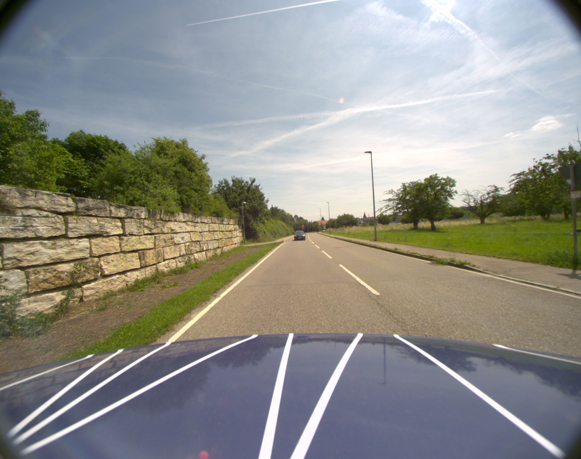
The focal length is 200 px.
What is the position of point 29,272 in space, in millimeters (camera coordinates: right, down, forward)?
(-5010, 774, 3907)

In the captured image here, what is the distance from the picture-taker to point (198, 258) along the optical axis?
1046 cm

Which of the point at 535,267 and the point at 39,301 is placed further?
the point at 535,267

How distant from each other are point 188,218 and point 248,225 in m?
15.9

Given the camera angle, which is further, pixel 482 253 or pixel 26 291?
pixel 482 253

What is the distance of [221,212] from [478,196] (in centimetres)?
4299

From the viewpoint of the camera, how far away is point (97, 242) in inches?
209

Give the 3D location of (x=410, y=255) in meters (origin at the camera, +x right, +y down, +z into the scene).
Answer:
(5.97, 1.21, 10.29)

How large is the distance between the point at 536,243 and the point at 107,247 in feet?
56.0

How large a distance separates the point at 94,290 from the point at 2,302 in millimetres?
1563

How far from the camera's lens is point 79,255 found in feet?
15.7

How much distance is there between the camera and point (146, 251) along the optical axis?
6.96 m

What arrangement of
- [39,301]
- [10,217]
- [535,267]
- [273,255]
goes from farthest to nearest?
[273,255] → [535,267] → [39,301] → [10,217]

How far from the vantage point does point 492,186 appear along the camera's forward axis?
32553 millimetres

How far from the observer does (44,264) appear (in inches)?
163

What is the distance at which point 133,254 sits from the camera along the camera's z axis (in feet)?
20.9

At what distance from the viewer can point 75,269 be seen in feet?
15.1

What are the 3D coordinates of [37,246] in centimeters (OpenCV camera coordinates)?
(-508, 30, 408)

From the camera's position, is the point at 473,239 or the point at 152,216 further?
the point at 473,239

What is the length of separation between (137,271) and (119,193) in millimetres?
2759

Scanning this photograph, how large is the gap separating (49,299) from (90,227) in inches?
68.3

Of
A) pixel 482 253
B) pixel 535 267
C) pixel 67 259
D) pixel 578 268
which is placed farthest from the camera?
pixel 482 253

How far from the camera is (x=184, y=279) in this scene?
7839 millimetres
